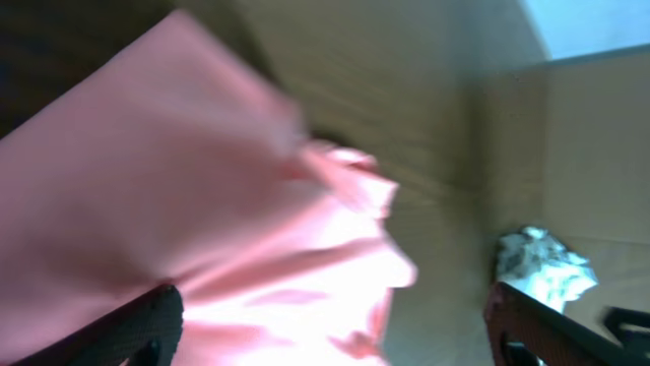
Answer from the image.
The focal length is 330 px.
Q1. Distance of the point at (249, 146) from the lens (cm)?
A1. 13.2 cm

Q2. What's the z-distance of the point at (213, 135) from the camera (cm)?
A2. 12.5 cm

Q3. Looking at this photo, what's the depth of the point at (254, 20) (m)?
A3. 0.157 m

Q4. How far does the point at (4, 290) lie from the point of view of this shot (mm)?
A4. 91 mm

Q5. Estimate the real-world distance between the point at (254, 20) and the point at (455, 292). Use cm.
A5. 35.0 cm

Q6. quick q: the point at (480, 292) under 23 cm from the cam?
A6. no

